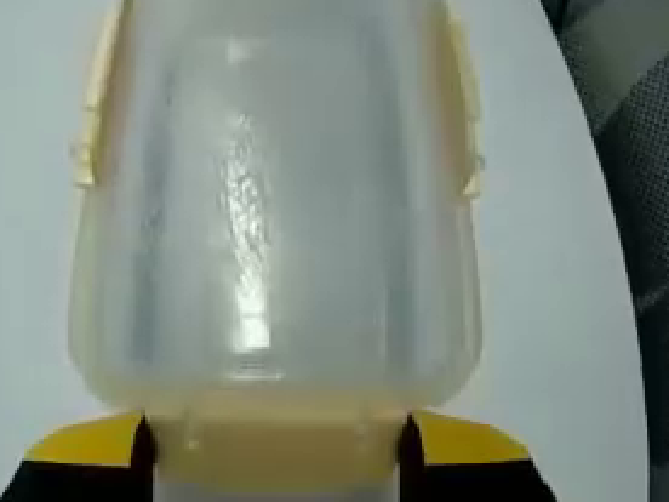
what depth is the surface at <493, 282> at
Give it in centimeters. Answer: 21.9 cm
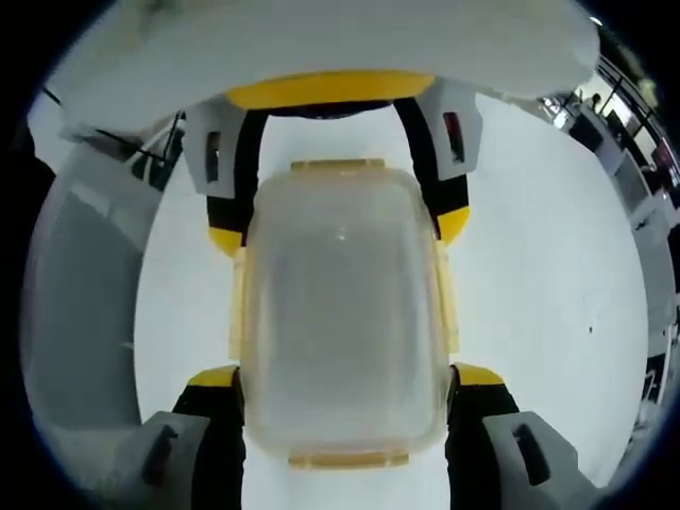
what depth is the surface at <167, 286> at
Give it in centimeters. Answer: 18.6 cm
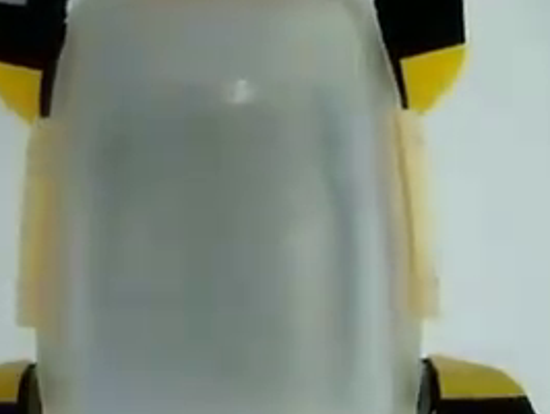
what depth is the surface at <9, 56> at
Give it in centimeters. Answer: 9.8 cm
